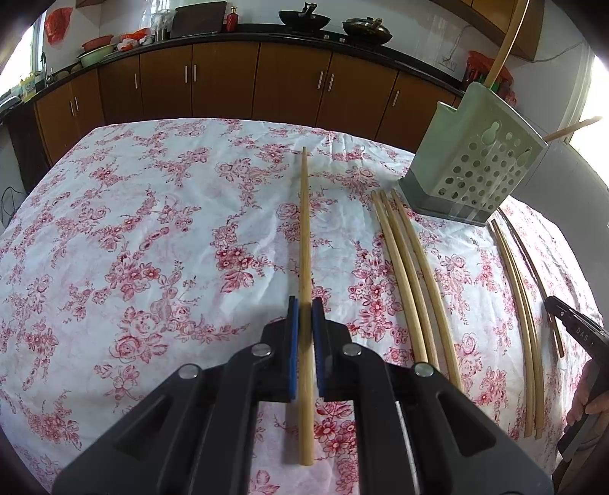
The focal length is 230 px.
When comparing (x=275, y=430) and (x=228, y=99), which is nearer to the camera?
(x=275, y=430)

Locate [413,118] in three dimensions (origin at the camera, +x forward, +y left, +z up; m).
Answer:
(1.142, -0.670, 0.785)

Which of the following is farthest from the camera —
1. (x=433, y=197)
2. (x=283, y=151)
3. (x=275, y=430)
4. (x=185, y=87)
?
(x=185, y=87)

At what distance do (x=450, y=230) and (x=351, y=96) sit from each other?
1.205 meters

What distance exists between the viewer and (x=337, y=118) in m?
1.197

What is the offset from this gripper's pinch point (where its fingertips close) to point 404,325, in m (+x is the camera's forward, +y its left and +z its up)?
(0.004, -0.065, -0.014)

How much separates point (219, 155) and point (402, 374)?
0.234 meters

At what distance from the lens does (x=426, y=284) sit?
0.157m

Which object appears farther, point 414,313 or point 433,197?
point 433,197

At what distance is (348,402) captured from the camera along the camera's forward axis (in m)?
0.100

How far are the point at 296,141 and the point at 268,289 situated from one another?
0.195 m

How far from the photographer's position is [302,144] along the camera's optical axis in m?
0.253

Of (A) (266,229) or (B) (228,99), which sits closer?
(A) (266,229)

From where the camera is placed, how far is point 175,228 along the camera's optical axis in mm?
148

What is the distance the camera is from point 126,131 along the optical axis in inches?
9.18

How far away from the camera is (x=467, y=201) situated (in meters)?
0.203

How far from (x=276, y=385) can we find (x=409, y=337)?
0.336 feet

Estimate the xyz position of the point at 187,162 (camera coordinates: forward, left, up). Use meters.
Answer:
(0.199, 0.114, 0.084)

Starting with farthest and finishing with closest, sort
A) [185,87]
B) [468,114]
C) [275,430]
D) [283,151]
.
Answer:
[185,87] > [283,151] > [468,114] > [275,430]

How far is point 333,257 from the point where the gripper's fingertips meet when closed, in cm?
4.5

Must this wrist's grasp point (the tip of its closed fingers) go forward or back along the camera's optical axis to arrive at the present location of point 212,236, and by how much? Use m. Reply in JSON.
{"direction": "forward", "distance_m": 0.020}

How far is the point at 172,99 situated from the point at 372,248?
1.484 meters

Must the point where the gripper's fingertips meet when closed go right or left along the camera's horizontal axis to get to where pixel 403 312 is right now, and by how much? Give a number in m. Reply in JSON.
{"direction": "right", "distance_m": 0.066}

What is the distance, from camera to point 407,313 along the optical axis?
0.138 m

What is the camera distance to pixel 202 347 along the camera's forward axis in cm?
10.5

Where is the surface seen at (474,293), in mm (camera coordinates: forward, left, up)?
(161, -149, -39)

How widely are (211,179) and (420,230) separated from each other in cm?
19.3
